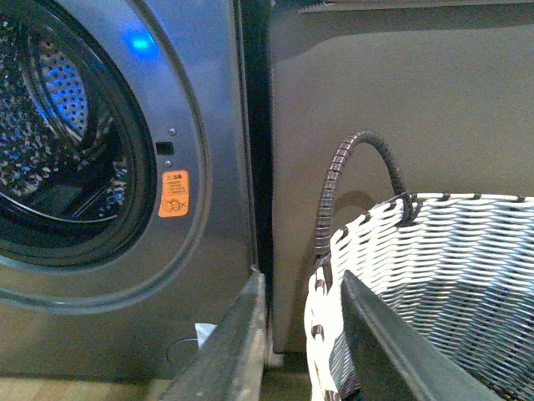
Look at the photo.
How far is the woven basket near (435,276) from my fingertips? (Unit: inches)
13.6

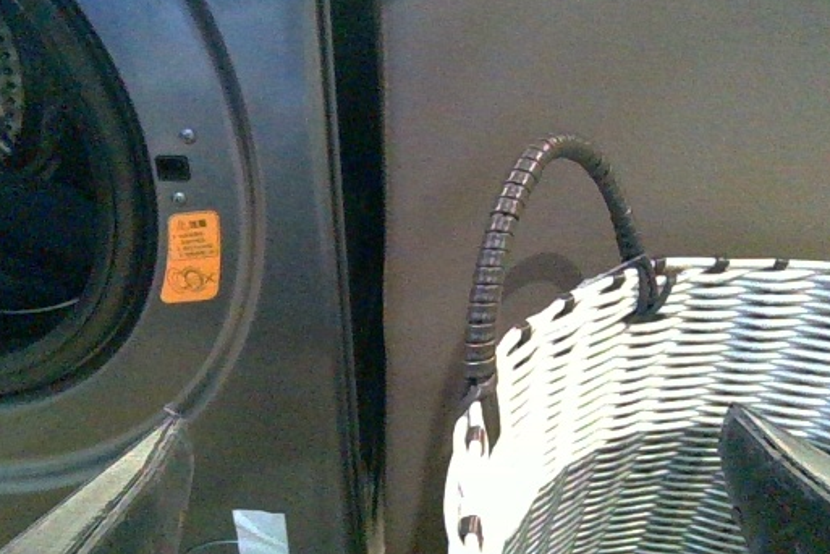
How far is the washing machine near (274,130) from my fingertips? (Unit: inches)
10.4

